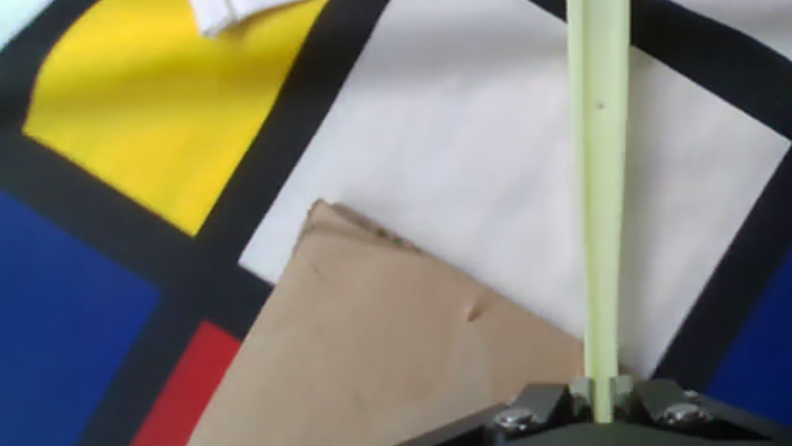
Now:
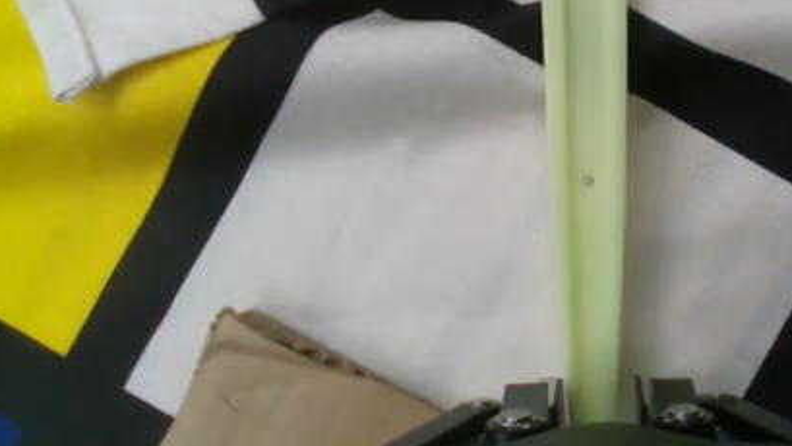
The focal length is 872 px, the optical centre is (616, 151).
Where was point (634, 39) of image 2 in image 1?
[635, 1]
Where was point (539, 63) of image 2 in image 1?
[562, 18]
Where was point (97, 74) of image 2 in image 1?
[233, 18]
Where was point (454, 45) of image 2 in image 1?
[496, 3]
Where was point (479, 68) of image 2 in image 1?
[514, 21]
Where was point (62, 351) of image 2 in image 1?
[193, 232]
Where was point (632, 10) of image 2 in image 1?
out of view
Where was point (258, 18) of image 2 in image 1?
out of view
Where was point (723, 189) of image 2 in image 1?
[698, 118]
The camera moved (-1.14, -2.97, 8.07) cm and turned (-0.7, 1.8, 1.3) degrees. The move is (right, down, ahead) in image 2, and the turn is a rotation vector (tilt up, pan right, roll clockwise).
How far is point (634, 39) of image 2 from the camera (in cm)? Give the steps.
In image 1: (635, 1)
Lens distortion: small
With the camera's turn undone = (635, 1) rotated by (0.7, -1.8, -1.3) degrees = (604, -10)
Disparity in y = -10 - 39 = -49 px
Pixels from centre = -10 - 151 = -161 px
Depth = (focal length · move down - pixels from centre · move ahead) / disparity = (872 · (-2.97) - (-161) · 8.07) / (-49) = (-2589.84 - (-1299.27)) / (-49) = -1290.57 / (-49) = 26.3 cm
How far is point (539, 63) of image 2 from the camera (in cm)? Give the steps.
In image 1: (562, 18)
Lens distortion: small
With the camera's turn undone = (562, 18) rotated by (0.7, -1.8, -1.3) degrees = (531, 8)
Disparity in y = 8 - 63 = -55 px
Pixels from centre = 8 - 151 = -143 px
Depth = (focal length · move down - pixels from centre · move ahead) / disparity = (872 · (-2.97) - (-143) · 8.07) / (-55) = (-2589.84 - (-1154.01)) / (-55) = -1435.83 / (-55) = 26.1 cm
